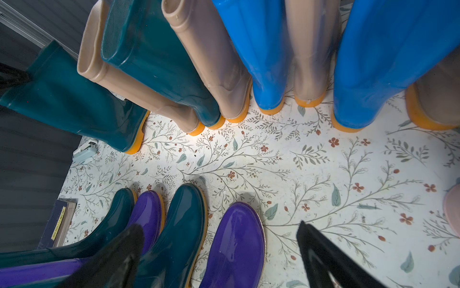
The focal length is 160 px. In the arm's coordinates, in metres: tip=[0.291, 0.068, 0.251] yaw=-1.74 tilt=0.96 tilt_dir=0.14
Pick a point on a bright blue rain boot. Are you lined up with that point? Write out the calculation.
Bright blue rain boot: at (400, 36)
Spot straight below the gripper: (274, 225)
Offset right in the image ≈ 0.141 m
Offset up in the image ≈ 0.136 m
Image right, in the arm's axes = (cos(yaw), sin(yaw)) = (cos(-1.74), sin(-1.74)) = (-0.168, -0.986)
Image up, in the arm's axes = (-sin(yaw), cos(yaw)) = (0.986, -0.168)
Move = offset right · image right + offset up · image up = 0.141 · (-0.168, -0.986) + 0.136 · (0.986, -0.168) = (0.110, -0.162) m
Target = tip + move = (0.291, 0.068) + (0.110, -0.162) = (0.401, -0.094) m
Length of the move = √(0.110² + (-0.162)²) = 0.196 m
Lined up (within 0.02 m)? 0.196 ≥ 0.02, so no
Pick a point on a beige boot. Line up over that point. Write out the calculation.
Beige boot: at (192, 17)
Spot straight below the gripper: (274, 225)
Offset right in the image ≈ -0.030 m
Offset up in the image ≈ 0.189 m
Image right, in the arm's axes = (cos(yaw), sin(yaw)) = (cos(-1.74), sin(-1.74)) = (-0.168, -0.986)
Image up, in the arm's axes = (-sin(yaw), cos(yaw)) = (0.986, -0.168)
Move = offset right · image right + offset up · image up = -0.030 · (-0.168, -0.986) + 0.189 · (0.986, -0.168) = (0.191, -0.002) m
Target = tip + move = (0.291, 0.068) + (0.191, -0.002) = (0.482, 0.066) m
Length of the move = √(0.191² + (-0.002)²) = 0.191 m
Already lined up (within 0.02 m)? 0.191 ≥ 0.02, so no
